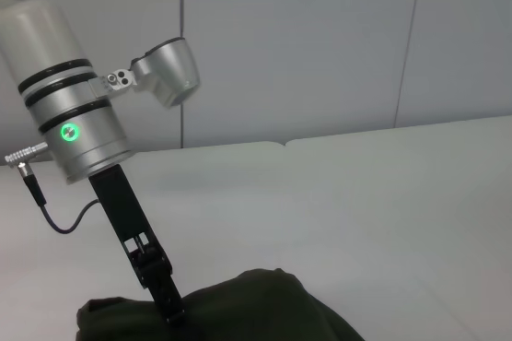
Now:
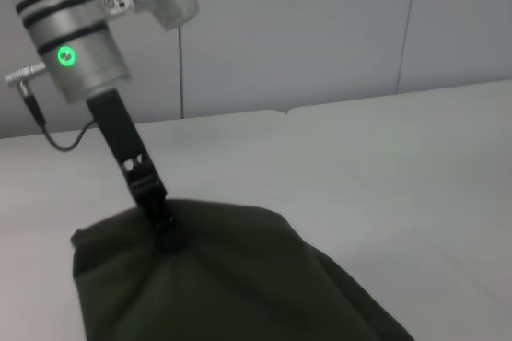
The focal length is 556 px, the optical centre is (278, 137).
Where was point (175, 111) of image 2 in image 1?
[174, 140]
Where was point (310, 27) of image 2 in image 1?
[310, 60]
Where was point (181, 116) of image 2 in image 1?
[181, 145]
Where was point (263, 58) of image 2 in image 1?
[263, 90]
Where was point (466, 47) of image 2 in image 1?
[464, 81]
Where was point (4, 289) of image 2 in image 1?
out of view
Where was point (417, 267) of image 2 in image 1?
[408, 308]
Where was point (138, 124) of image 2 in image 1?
[138, 154]
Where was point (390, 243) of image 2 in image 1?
[383, 283]
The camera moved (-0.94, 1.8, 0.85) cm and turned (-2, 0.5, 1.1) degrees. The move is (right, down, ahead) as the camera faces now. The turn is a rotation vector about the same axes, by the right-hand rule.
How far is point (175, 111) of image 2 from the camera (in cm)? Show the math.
Same point in image 1: (174, 140)
Lens distortion: small
Corrected for the turn = (174, 140) rotated by (2, -0.5, -1.1) degrees = (169, 123)
Shift in y = 123 - 111 = 12 px
Pixels from centre = 123 - 137 = -14 px
Depth = (focal length * move down - pixels from centre * move ahead) / shift = (556 * 1.8 - (-14) * 0.85) / 12 = (1000.8 - (-11.9)) / 12 = 1012.7 / 12 = 84.4 cm
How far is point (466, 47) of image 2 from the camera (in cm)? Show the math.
Same point in image 1: (464, 81)
Lens distortion: small
Corrected for the turn = (464, 81) rotated by (2, -0.5, -1.1) degrees = (458, 58)
Shift in y = 58 - 47 = 11 px
Pixels from centre = 58 - 137 = -79 px
Depth = (focal length * move down - pixels from centre * move ahead) / shift = (556 * 1.8 - (-79) * 0.85) / 11 = (1000.8 - (-67.15)) / 11 = 1067.95 / 11 = 97.1 cm
